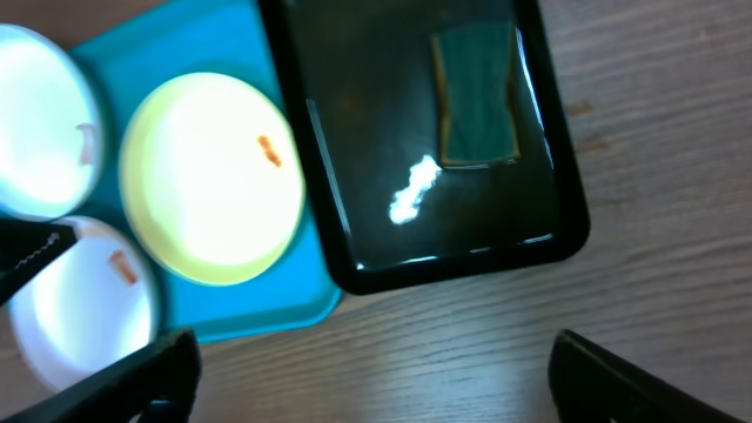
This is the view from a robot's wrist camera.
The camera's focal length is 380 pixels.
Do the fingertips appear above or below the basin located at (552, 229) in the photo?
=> below
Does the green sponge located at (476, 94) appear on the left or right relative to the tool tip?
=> right
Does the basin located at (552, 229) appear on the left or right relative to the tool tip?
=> right
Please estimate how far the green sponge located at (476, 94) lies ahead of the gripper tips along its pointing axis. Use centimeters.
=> 20 cm
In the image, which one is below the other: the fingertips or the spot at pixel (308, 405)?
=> the spot at pixel (308, 405)
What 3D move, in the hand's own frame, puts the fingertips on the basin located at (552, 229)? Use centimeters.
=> right by 13 cm, down by 6 cm and forward by 18 cm
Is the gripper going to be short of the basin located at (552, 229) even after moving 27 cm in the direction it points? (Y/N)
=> N
